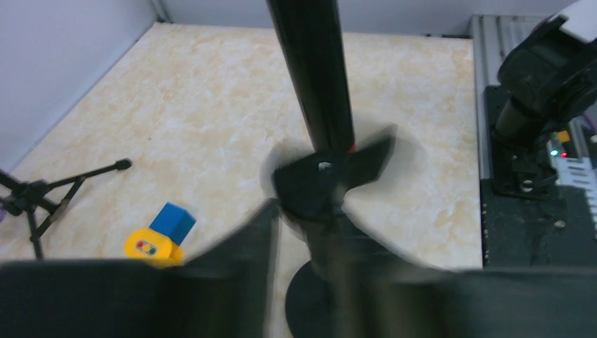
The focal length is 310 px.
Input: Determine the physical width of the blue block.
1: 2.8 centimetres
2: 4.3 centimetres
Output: 2
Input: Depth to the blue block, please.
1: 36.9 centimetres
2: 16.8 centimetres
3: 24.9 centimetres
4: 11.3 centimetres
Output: 1
